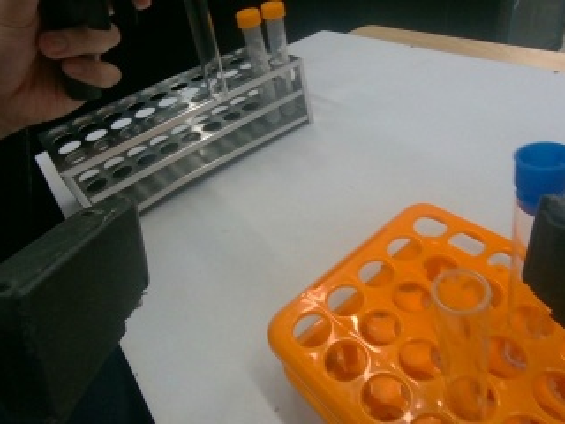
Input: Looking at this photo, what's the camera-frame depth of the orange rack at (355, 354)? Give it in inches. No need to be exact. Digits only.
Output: 7
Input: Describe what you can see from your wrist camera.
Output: An orange plastic rack holding clear tubes sits on a white surface in front of the dark gripper jaws, with a metal tube rack and a hand holding something dark farther back.
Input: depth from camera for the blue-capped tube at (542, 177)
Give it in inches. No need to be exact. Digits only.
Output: 4
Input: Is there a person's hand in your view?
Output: Yes, at the upper left.
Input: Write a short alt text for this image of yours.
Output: Orange and metal racks with test tubes on a white tabletop, seen between dark gripper jaws.
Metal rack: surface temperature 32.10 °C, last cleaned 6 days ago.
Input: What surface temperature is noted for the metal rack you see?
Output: The metal rack's noted surface temperature is 32.10 °C.
